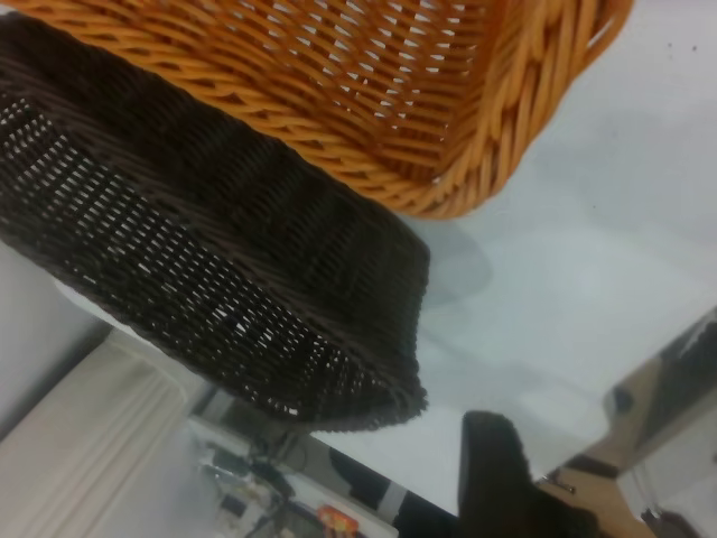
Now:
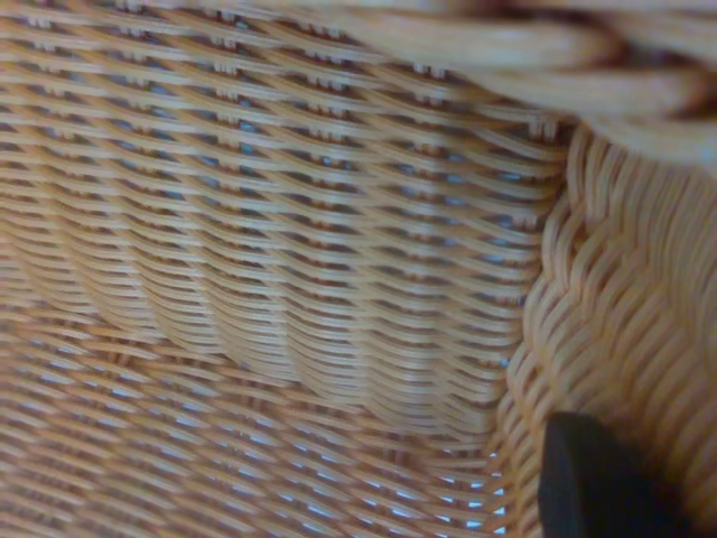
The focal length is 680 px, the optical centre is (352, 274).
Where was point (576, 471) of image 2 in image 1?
on the gripper
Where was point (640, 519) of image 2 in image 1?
on the gripper
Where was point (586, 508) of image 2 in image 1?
on the gripper
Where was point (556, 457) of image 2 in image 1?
on the gripper
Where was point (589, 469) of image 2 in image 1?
on the gripper
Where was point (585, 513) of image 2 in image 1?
on the gripper
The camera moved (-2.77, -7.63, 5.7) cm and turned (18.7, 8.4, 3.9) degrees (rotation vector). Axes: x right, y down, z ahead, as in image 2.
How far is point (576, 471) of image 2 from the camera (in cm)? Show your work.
Same point in image 1: it moves with the camera, so can't triangulate
Estimated depth: about 10.2 cm
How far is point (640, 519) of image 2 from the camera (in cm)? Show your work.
Same point in image 1: it moves with the camera, so can't triangulate
Estimated depth: about 8.9 cm
